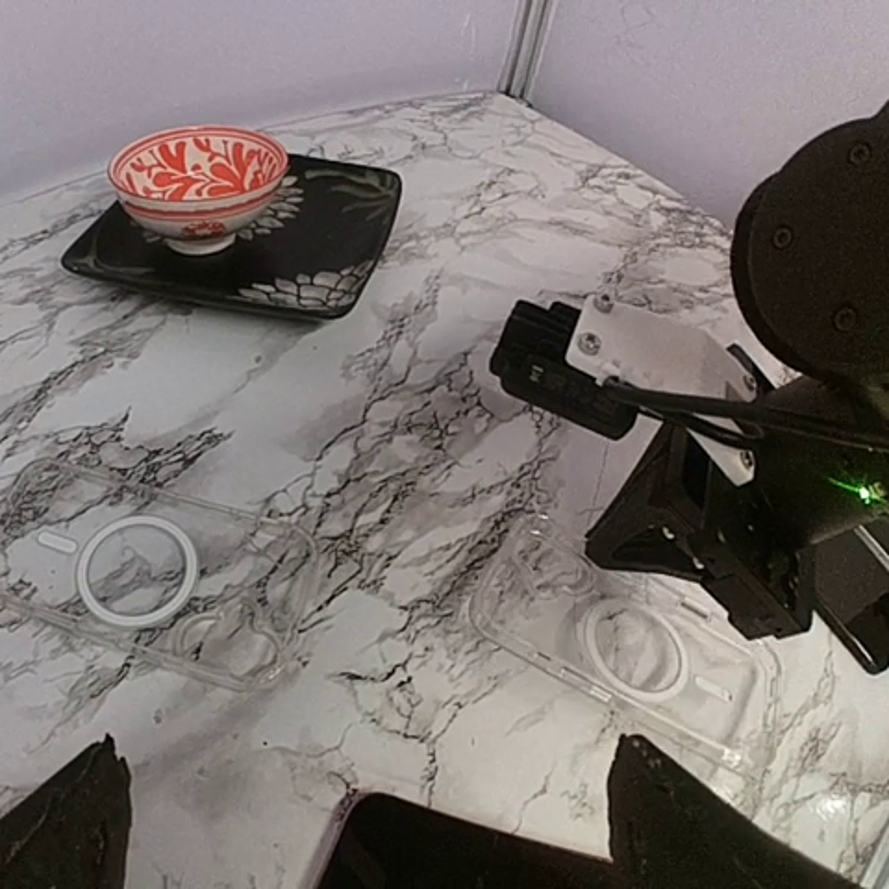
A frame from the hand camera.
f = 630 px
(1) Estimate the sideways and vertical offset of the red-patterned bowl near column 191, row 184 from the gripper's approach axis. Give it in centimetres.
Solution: Left: 12.2 cm; up: 9.4 cm.
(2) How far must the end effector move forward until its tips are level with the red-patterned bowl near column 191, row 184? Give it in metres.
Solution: Roughly 0.384 m.
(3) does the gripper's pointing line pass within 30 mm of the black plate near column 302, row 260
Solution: Nope.
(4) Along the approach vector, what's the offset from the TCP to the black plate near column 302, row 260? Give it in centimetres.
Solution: Roughly 34.9 cm.
